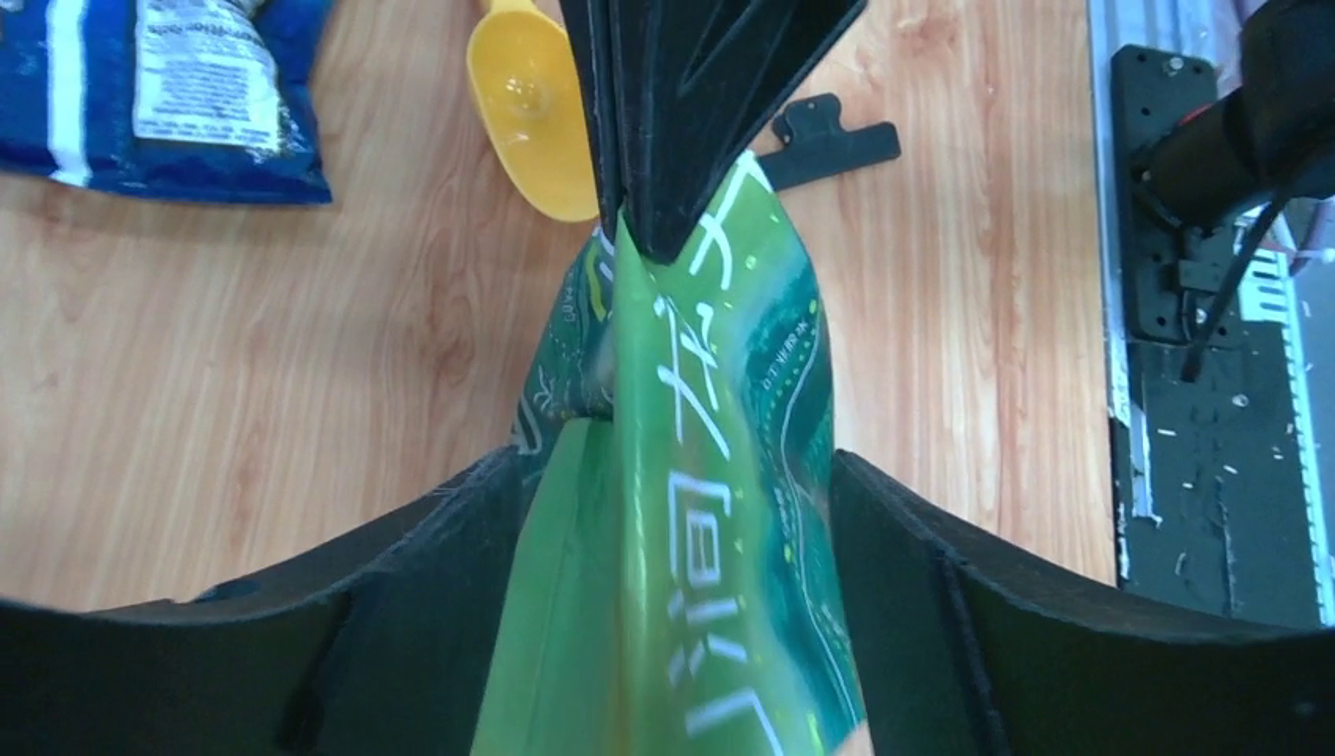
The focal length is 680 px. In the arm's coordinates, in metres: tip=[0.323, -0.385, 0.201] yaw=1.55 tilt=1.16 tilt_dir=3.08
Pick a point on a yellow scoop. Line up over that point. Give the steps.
Yellow scoop: pixel (521, 62)
Going straight down, the gripper lands at: (673, 464)
Offset right in the image ~ -0.065 m
Offset up in the image ~ 0.228 m
Image right, in the arm's axes = (cos(yaw), sin(yaw)) = (cos(1.55), sin(1.55)) = (0.021, 1.000)
Image up, in the arm's axes = (-sin(yaw), cos(yaw)) = (-1.000, 0.021)
Move = offset right * image right + offset up * image up = -0.065 * (0.021, 1.000) + 0.228 * (-1.000, 0.021) = (-0.229, -0.060) m
New position = tip + move = (0.323, -0.385) + (-0.229, -0.060) = (0.094, -0.445) m
Distance to move = sqrt((-0.229)**2 + (-0.060)**2) = 0.237 m
Already lined up (within 0.02 m)? 0.237 >= 0.02, so no
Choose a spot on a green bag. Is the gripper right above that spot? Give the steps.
Green bag: pixel (707, 392)
Going straight down, the gripper lands at: (673, 464)
Offset right in the image ~ 0.011 m
Offset up in the image ~ 0.021 m
Image right, in the arm's axes = (cos(yaw), sin(yaw)) = (cos(1.55), sin(1.55)) = (0.021, 1.000)
Image up, in the arm's axes = (-sin(yaw), cos(yaw)) = (-1.000, 0.021)
Move = offset right * image right + offset up * image up = 0.011 * (0.021, 1.000) + 0.021 * (-1.000, 0.021) = (-0.021, 0.011) m
New position = tip + move = (0.323, -0.385) + (-0.021, 0.011) = (0.302, -0.374) m
Distance to move = sqrt((-0.021)**2 + 0.011**2) = 0.024 m
Lined up (within 0.02 m)? 0.024 >= 0.02, so no
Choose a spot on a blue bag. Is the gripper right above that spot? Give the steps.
Blue bag: pixel (155, 95)
Going straight down, the gripper lands at: (673, 464)
Offset right in the image ~ -0.212 m
Offset up in the image ~ 0.171 m
Image right, in the arm's axes = (cos(yaw), sin(yaw)) = (cos(1.55), sin(1.55)) = (0.021, 1.000)
Image up, in the arm's axes = (-sin(yaw), cos(yaw)) = (-1.000, 0.021)
Move = offset right * image right + offset up * image up = -0.212 * (0.021, 1.000) + 0.171 * (-1.000, 0.021) = (-0.175, -0.208) m
New position = tip + move = (0.323, -0.385) + (-0.175, -0.208) = (0.148, -0.593) m
Distance to move = sqrt((-0.175)**2 + (-0.208)**2) = 0.272 m
Lined up (within 0.02 m)? 0.272 >= 0.02, so no
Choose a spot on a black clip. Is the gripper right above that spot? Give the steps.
Black clip: pixel (822, 150)
Going straight down, the gripper lands at: (673, 464)
Offset right in the image ~ 0.102 m
Offset up in the image ~ 0.208 m
Image right, in the arm's axes = (cos(yaw), sin(yaw)) = (cos(1.55), sin(1.55)) = (0.021, 1.000)
Image up, in the arm's axes = (-sin(yaw), cos(yaw)) = (-1.000, 0.021)
Move = offset right * image right + offset up * image up = 0.102 * (0.021, 1.000) + 0.208 * (-1.000, 0.021) = (-0.206, 0.106) m
New position = tip + move = (0.323, -0.385) + (-0.206, 0.106) = (0.117, -0.279) m
Distance to move = sqrt((-0.206)**2 + 0.106**2) = 0.232 m
Lined up (within 0.02 m)? 0.232 >= 0.02, so no
